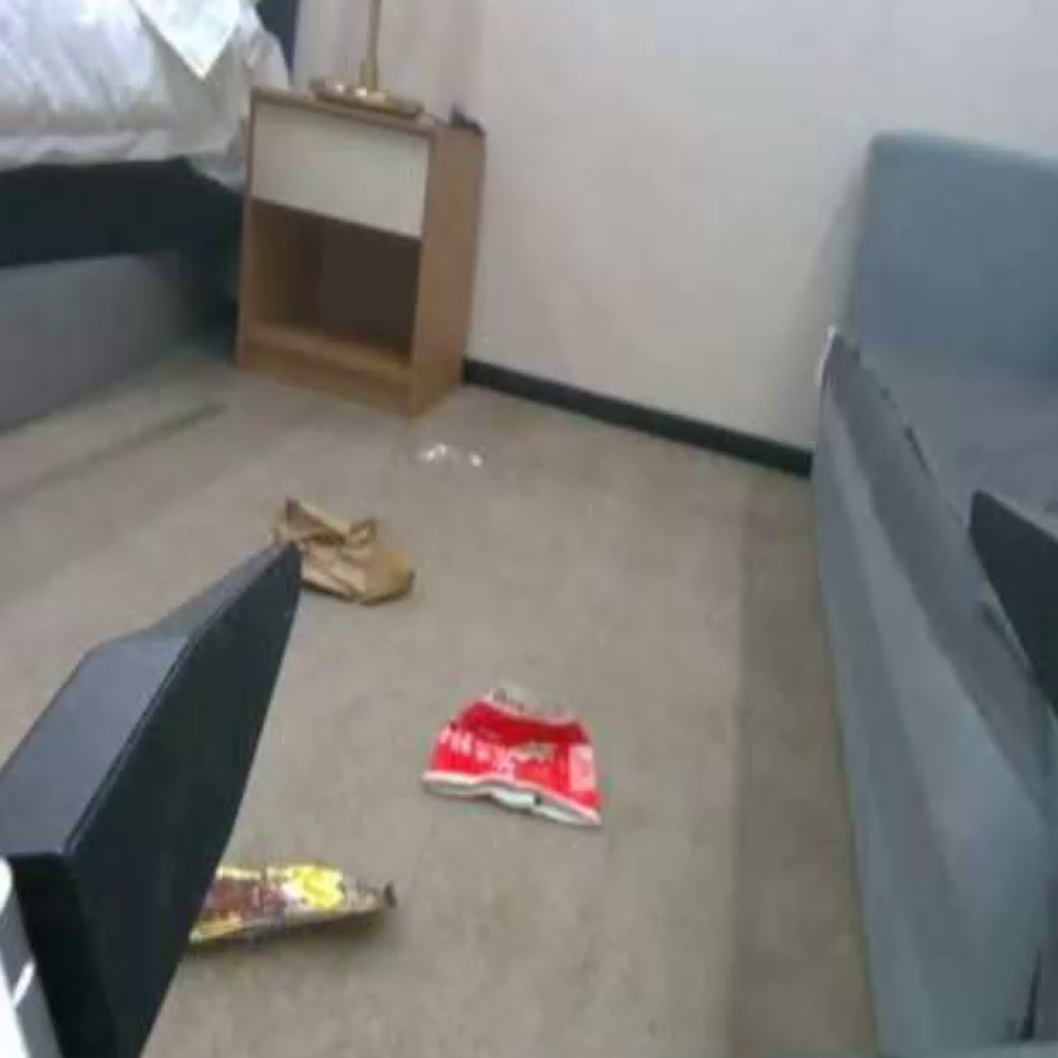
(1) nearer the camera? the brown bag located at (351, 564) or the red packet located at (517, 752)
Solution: The red packet.
